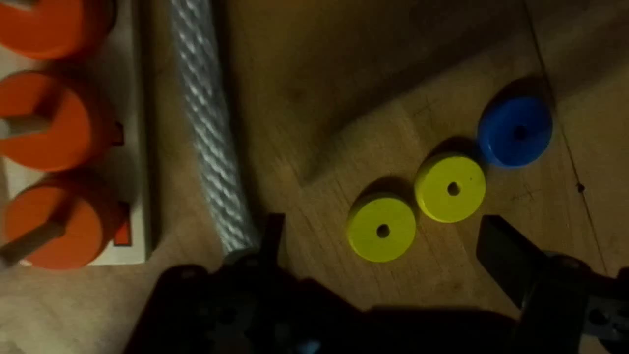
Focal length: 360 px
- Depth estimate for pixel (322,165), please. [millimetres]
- Depth: 181 millimetres.
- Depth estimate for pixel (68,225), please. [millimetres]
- Depth: 142 millimetres.
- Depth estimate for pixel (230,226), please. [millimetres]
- Depth: 168 millimetres.
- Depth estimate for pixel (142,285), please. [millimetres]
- Depth: 184 millimetres.
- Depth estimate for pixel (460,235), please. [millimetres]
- Depth: 199 millimetres.
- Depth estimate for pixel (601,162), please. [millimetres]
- Depth: 199 millimetres.
